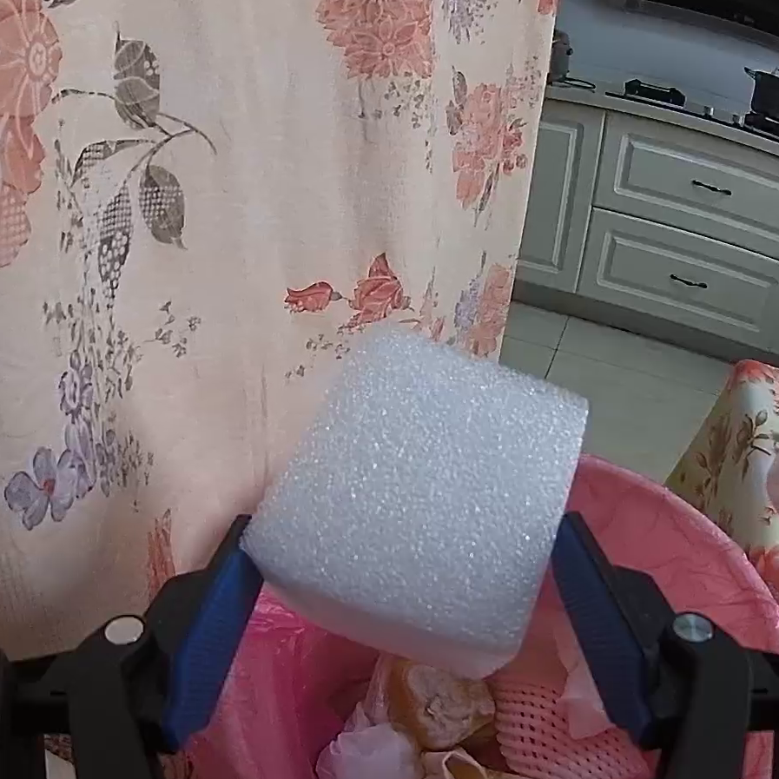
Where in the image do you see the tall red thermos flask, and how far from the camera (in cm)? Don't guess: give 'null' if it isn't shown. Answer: null
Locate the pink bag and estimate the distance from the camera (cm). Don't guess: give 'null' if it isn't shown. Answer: (699, 558), 23.0 cm
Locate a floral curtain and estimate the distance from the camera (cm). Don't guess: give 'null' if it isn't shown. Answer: (65, 166), 10.7 cm
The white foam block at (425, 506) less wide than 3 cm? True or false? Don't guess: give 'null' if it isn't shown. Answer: False.
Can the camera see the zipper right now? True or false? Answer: False.
